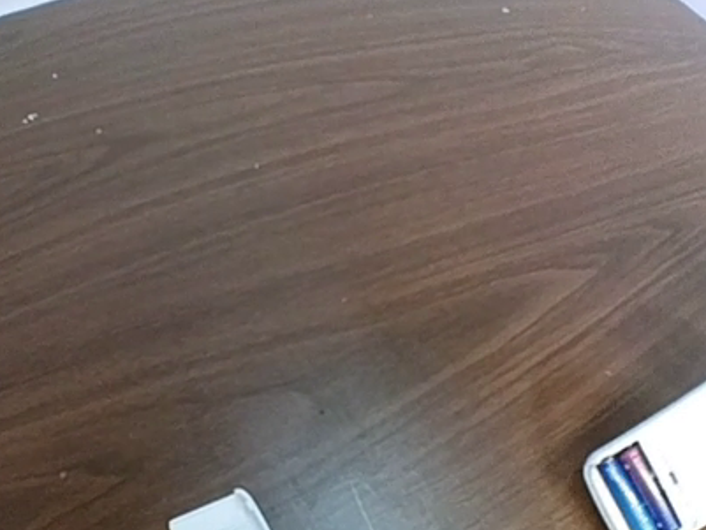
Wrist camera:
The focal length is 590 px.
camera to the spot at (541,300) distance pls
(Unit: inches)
11.9
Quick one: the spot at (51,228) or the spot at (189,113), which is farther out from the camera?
spot at (189,113)
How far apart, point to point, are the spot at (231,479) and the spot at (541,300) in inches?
7.1
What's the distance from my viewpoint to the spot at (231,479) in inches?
8.9
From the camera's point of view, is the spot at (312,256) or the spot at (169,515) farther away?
spot at (312,256)
